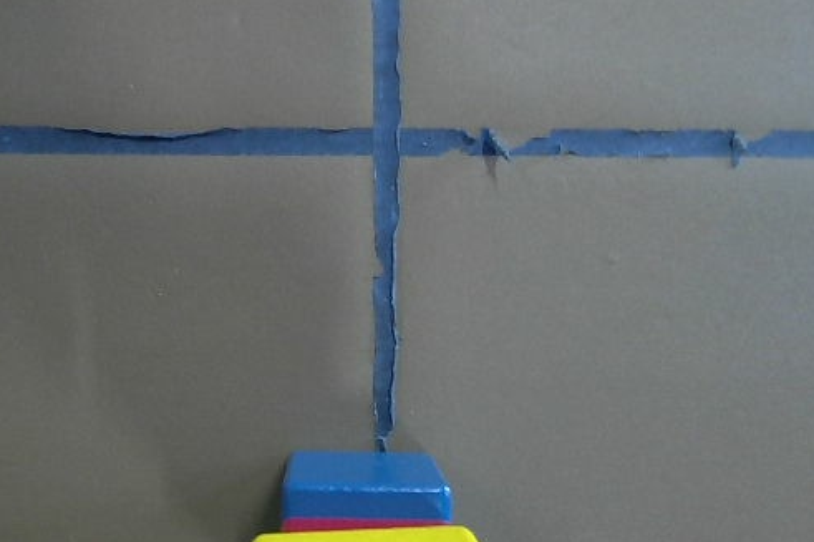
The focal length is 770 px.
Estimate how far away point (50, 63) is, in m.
0.274
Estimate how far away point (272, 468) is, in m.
0.274
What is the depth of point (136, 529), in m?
0.274
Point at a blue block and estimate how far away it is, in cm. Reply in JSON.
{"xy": [393, 486], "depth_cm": 22.6}
